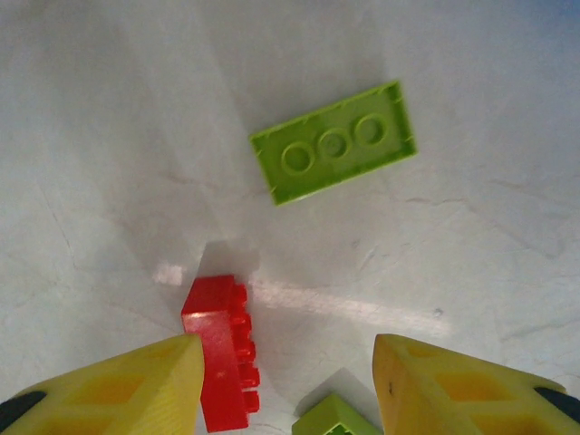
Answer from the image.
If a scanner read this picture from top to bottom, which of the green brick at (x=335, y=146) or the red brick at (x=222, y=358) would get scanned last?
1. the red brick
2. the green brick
1.

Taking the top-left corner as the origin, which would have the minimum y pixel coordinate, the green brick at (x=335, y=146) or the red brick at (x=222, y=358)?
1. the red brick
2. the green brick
2.

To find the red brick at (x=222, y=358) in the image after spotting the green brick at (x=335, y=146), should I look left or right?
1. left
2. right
1.

